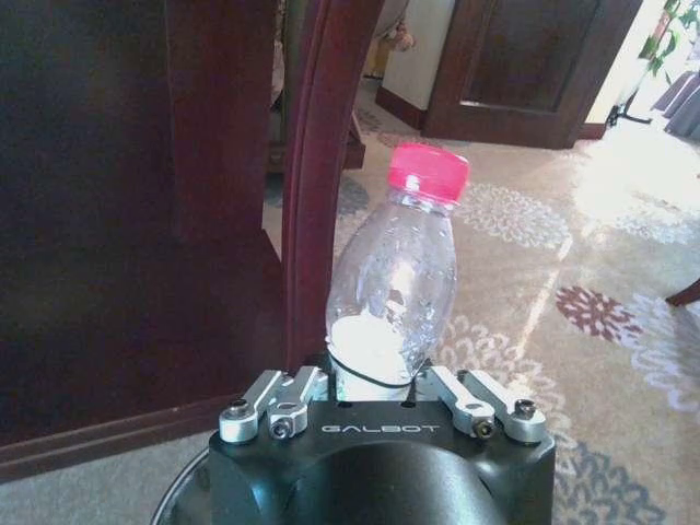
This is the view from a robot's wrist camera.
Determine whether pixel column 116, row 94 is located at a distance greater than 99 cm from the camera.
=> no
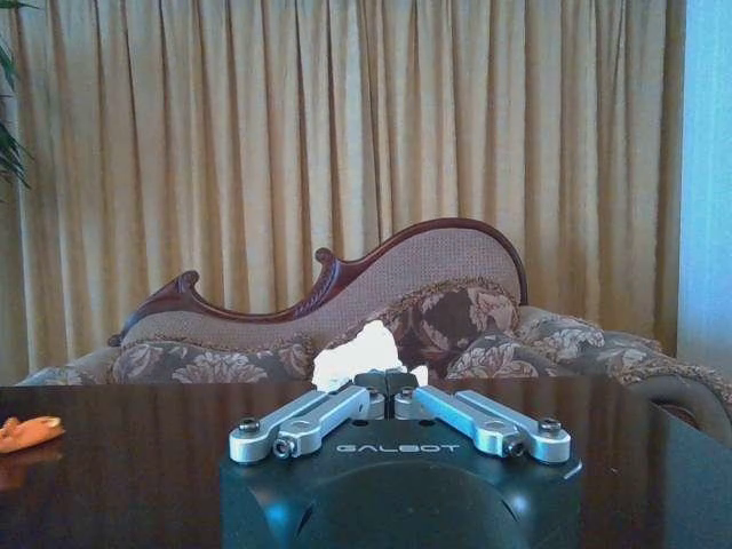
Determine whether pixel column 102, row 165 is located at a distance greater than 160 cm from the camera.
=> yes
